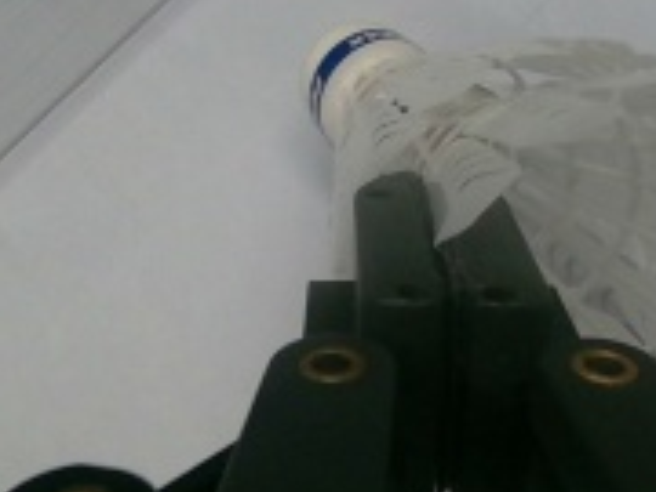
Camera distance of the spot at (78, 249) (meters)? I'd estimate 0.187 m.
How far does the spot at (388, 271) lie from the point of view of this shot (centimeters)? Its depth is about 8.7 cm.
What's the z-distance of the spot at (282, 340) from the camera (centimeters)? Depth: 15.8 cm.
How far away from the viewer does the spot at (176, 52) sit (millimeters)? About 205 mm from the camera.
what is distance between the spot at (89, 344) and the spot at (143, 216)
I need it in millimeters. The distance is about 31 mm.
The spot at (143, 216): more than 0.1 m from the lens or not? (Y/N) Y
